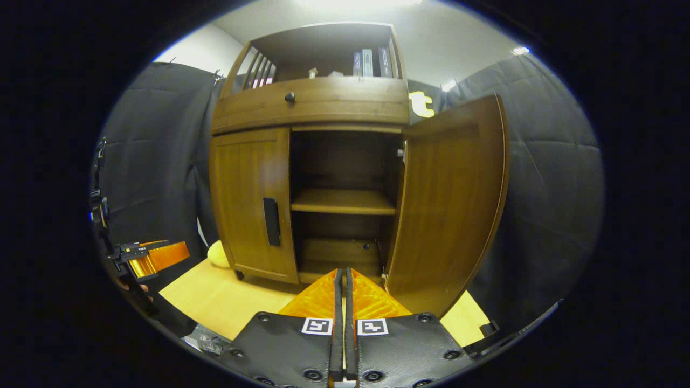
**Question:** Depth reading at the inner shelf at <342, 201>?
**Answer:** Depth: 0.462 m.

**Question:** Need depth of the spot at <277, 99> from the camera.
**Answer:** Close to 0.340 m.

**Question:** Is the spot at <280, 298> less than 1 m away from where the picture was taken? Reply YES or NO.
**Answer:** YES.

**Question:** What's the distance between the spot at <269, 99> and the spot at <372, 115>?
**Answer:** Somewhere around 0.266 m.

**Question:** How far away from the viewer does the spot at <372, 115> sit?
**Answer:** 0.346 m, roughly.

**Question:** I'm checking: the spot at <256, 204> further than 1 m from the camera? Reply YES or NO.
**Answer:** NO.

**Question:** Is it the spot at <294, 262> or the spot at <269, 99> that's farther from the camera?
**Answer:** the spot at <294, 262>

